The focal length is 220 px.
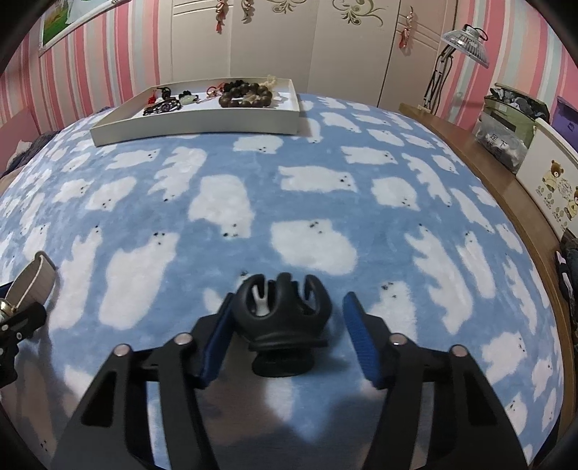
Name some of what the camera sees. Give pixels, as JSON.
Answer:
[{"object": "desk lamp", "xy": [466, 39]}, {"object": "wooden ledge", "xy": [487, 159]}]

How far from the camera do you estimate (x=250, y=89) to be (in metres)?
0.338

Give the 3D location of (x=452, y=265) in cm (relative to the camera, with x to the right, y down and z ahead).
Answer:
(14.3, 2.5, 15.7)

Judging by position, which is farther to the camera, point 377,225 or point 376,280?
point 377,225

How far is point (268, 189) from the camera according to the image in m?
0.192

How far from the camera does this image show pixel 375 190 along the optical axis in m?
0.208

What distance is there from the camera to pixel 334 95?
3.277 ft

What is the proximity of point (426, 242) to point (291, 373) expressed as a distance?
0.517 feet

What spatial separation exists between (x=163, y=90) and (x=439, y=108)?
1439mm

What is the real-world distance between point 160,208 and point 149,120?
169 millimetres

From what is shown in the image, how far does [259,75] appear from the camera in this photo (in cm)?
89.6

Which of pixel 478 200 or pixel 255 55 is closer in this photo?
pixel 478 200

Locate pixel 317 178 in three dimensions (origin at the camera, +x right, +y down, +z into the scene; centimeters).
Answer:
(2.7, -5.8, 21.1)

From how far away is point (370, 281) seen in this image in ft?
0.466

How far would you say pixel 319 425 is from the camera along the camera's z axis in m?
0.083

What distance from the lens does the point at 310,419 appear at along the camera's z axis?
8.5 centimetres

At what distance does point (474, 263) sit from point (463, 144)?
1.615 ft

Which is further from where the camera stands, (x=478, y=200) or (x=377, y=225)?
(x=478, y=200)
